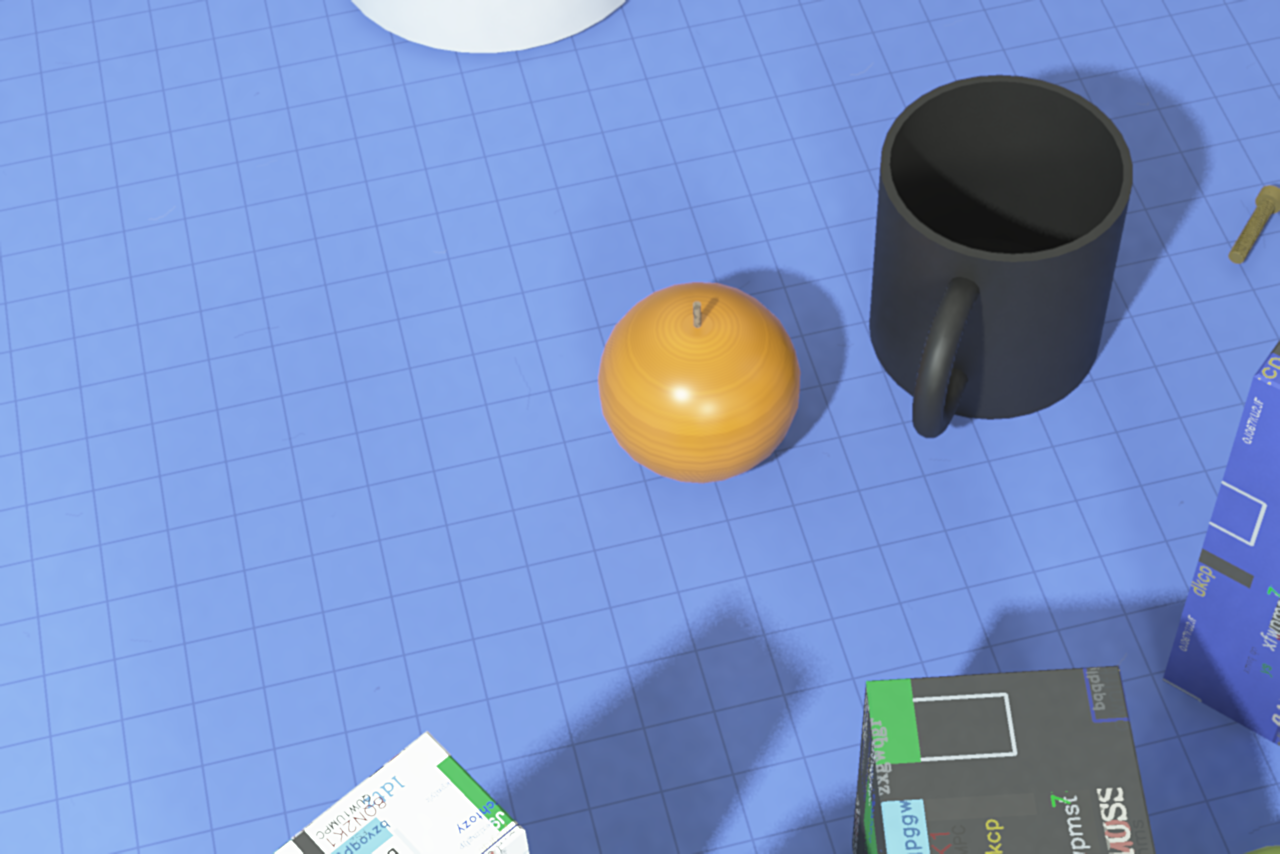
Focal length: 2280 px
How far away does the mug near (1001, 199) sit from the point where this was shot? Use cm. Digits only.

78.3

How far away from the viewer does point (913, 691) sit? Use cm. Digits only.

58.9

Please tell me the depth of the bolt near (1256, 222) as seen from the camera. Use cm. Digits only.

79.6

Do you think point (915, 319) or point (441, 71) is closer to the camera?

point (915, 319)

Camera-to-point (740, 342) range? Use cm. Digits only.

71.0

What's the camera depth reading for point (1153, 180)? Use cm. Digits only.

81.9

